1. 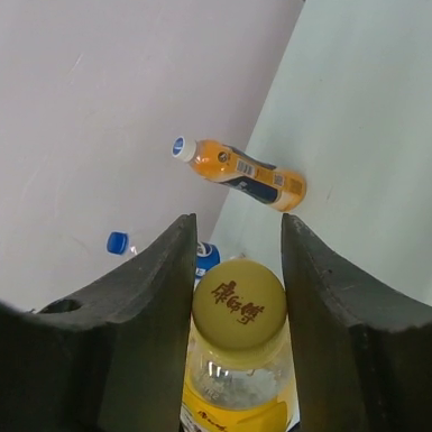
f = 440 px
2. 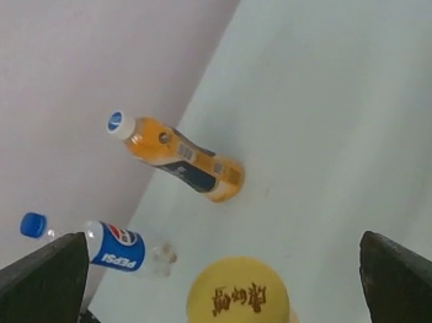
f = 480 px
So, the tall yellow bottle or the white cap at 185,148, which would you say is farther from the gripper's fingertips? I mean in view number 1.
white cap

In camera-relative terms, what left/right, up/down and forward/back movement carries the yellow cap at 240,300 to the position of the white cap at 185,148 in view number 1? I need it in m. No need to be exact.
0.07 left; 0.07 up; 0.44 forward

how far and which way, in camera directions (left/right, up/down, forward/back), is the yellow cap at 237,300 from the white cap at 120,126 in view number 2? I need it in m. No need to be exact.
0.13 right; 0.11 down; 0.42 back

